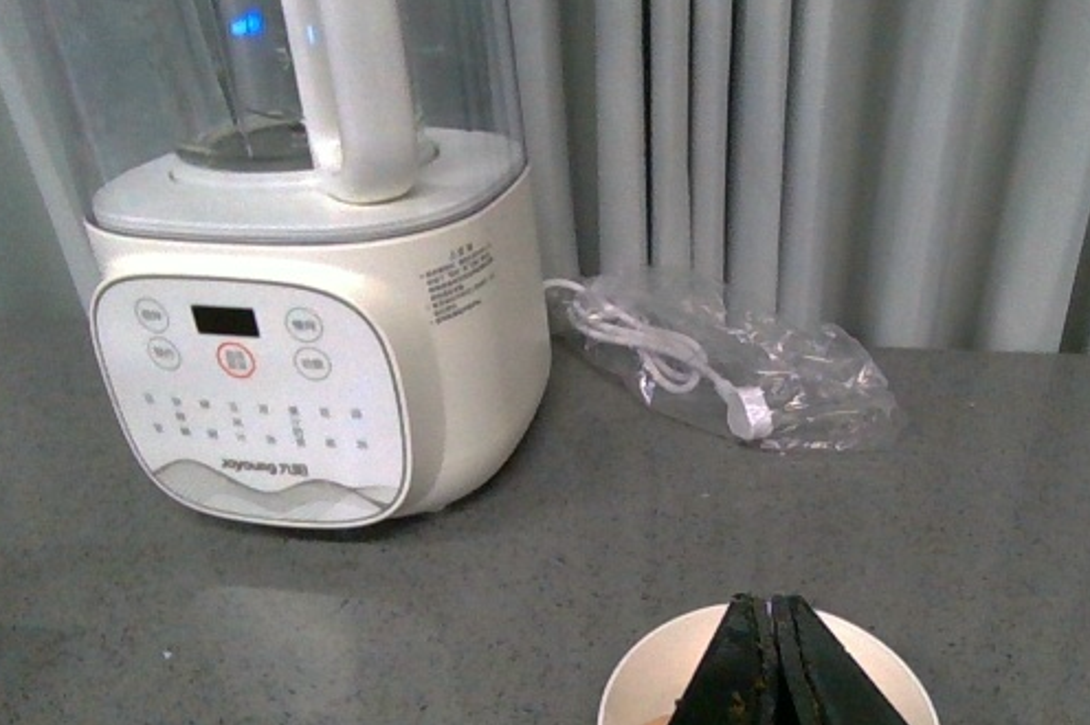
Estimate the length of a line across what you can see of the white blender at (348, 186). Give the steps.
True size ≈ 20.2 cm
Edge pixels: (89, 220), (523, 164)
Size in pixels = √((523 − 89)² + (220 − 164)²) = 438 px
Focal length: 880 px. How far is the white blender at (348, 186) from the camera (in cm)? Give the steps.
Depth = focal length × true size / size in pixels = 880 × 20.2 / 438 = 40.6 cm
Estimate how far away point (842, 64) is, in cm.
57.1
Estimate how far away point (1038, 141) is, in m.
0.605
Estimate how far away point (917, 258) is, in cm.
64.4
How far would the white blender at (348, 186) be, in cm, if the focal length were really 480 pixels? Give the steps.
Depth = focal length × true size / size in pixels = 480 × 20.2 / 438 = 22.1 cm
